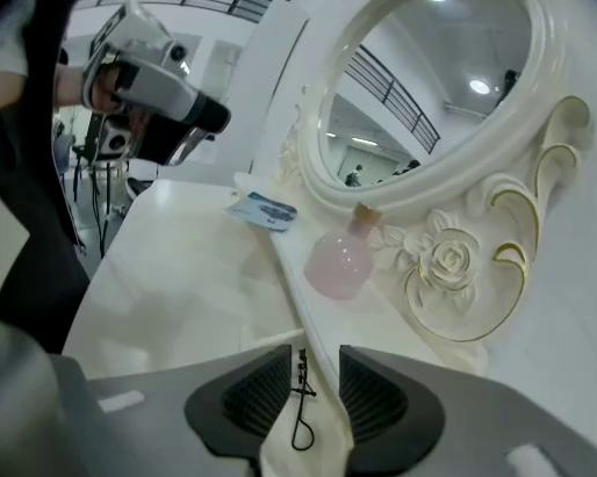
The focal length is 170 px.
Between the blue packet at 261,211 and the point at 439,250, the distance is 0.287 m.
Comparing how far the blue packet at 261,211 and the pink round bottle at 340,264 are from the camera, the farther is the blue packet.
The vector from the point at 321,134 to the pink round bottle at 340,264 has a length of 0.389 m.
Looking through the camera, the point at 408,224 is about 0.201 m away.
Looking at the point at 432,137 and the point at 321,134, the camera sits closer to the point at 321,134.
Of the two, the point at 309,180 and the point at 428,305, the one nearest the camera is the point at 428,305.
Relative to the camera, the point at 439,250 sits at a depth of 0.150 m.
